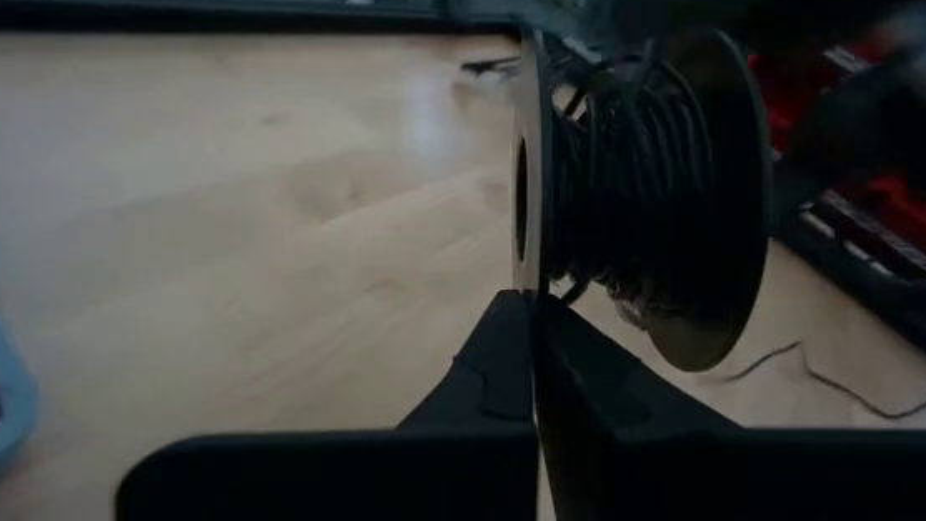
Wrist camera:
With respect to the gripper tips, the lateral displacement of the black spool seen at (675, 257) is 2.9 centimetres to the right.
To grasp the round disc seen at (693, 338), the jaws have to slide right.
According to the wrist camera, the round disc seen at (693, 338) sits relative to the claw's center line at 0.6 centimetres down.
